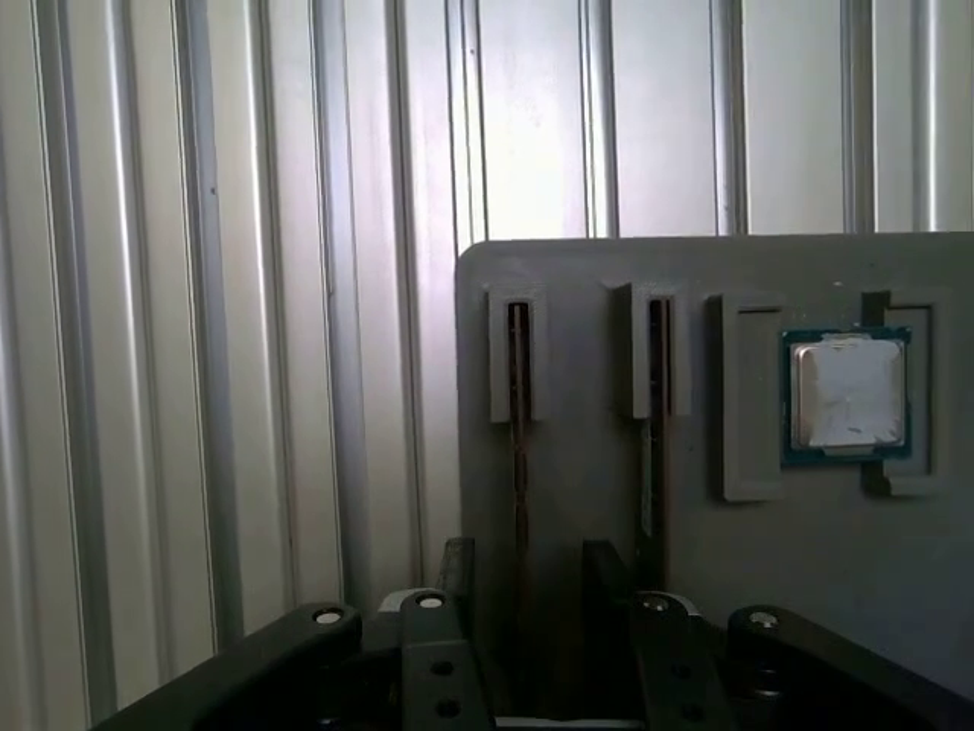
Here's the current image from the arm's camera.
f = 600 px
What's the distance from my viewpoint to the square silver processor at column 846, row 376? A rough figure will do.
Depth: 16 centimetres.
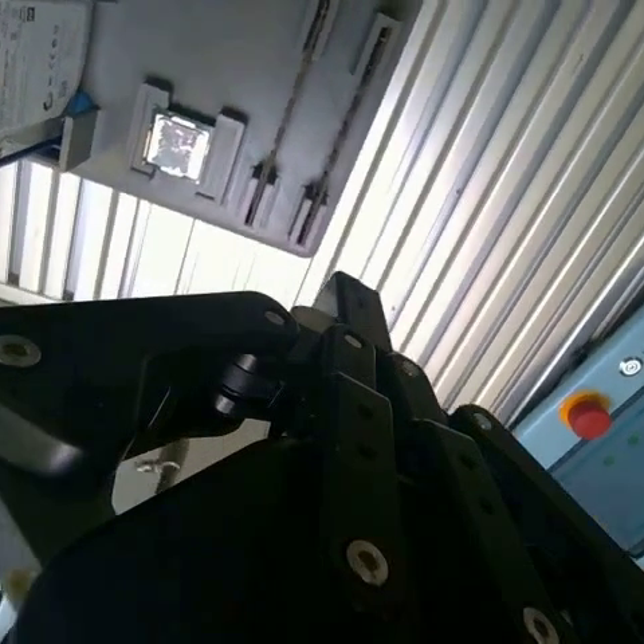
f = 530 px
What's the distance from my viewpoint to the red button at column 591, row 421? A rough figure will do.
Depth: 40 centimetres.
